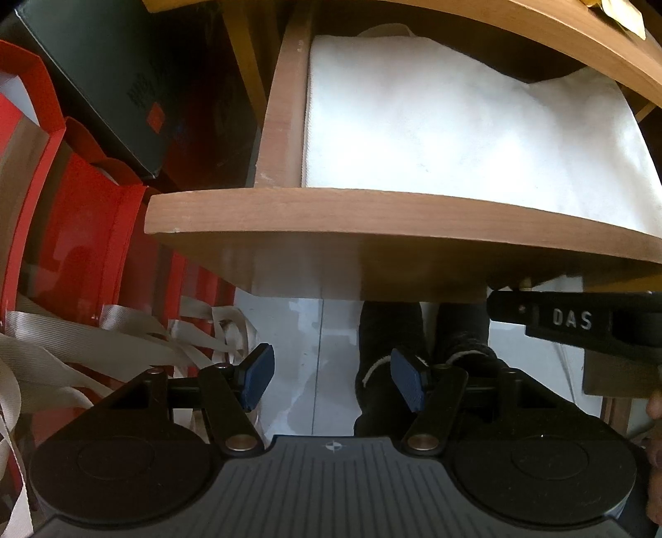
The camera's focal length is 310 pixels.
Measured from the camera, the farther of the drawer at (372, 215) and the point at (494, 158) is the point at (494, 158).
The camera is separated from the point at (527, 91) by 22 cm.
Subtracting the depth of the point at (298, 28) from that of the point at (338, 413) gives 32 cm.
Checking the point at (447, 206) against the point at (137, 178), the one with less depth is the point at (447, 206).
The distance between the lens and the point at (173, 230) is 9 cm.
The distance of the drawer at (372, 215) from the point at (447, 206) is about 2 cm.
